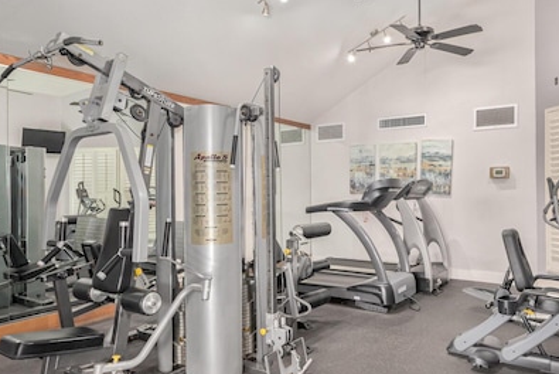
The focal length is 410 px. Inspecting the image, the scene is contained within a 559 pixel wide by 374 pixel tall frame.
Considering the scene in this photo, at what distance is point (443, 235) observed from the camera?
5.95 metres

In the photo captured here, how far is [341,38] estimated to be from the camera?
5.67 meters

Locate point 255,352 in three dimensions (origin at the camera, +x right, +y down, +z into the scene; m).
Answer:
(-0.17, 1.27, 3.17)

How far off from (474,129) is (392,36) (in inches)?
73.6

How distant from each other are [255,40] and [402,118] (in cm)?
291

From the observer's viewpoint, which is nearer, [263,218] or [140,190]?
[140,190]

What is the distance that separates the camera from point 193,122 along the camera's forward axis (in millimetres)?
2914

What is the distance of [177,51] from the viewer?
15.7ft

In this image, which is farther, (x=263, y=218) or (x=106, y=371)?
(x=263, y=218)

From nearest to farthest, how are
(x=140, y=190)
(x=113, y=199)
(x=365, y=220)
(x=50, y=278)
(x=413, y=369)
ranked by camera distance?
(x=140, y=190) → (x=413, y=369) → (x=50, y=278) → (x=113, y=199) → (x=365, y=220)

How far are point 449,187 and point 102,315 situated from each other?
4.98 m

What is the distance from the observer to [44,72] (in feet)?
14.5

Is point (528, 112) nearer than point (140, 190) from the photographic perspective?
No

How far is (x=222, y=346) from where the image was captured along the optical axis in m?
2.85

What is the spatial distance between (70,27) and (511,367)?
476 cm

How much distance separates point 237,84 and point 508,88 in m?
3.89

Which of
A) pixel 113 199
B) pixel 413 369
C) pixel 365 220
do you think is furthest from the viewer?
pixel 365 220

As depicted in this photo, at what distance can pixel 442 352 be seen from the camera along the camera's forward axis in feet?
10.8

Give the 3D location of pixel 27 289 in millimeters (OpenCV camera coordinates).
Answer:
(-2861, 1180, 4990)

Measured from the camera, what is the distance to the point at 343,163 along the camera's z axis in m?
7.36

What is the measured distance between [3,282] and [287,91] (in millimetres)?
4369

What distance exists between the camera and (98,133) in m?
2.31

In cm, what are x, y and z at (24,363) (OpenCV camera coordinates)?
(-198, 139, 343)
